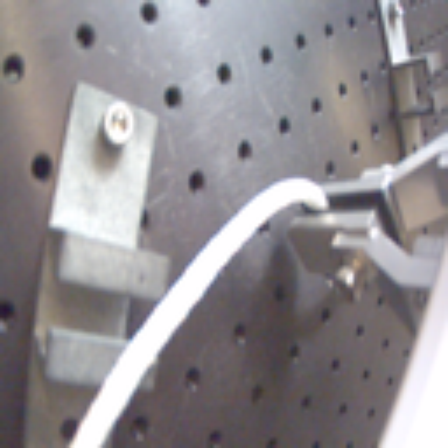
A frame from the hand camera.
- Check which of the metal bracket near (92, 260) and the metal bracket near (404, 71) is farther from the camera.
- I think the metal bracket near (404, 71).
